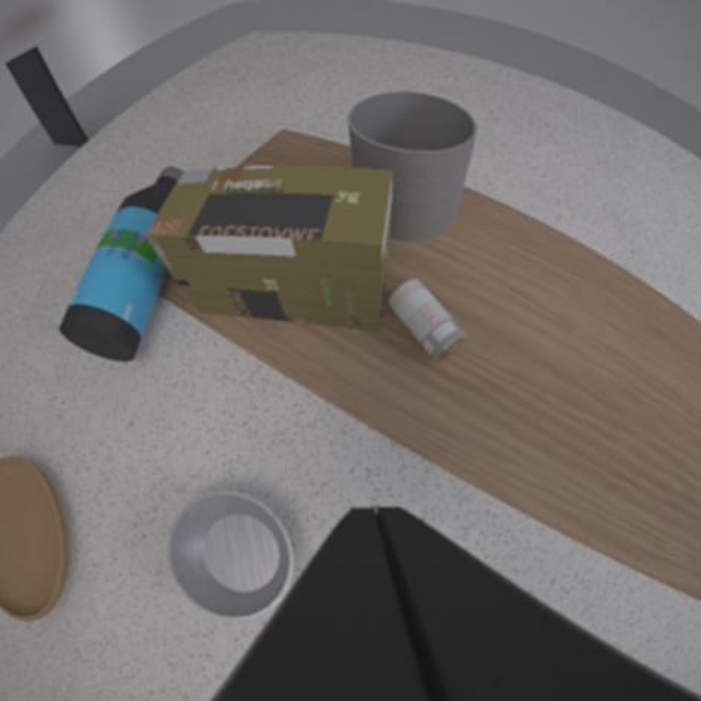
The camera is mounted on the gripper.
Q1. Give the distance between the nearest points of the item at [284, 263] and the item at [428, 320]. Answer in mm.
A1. Approximately 4 mm.

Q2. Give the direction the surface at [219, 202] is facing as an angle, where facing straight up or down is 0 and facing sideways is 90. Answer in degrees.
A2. Approximately 0 deg.

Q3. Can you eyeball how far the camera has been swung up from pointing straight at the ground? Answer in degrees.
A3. Approximately 25 deg.

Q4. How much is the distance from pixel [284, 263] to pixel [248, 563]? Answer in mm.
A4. Approximately 172 mm.

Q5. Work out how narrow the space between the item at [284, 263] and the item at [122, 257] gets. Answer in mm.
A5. Approximately 30 mm.

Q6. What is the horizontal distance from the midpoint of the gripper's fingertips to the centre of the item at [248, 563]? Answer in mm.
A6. Approximately 82 mm.

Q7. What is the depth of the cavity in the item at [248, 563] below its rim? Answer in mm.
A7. Approximately 22 mm.

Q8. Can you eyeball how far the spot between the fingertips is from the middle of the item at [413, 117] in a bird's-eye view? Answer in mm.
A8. Approximately 242 mm.

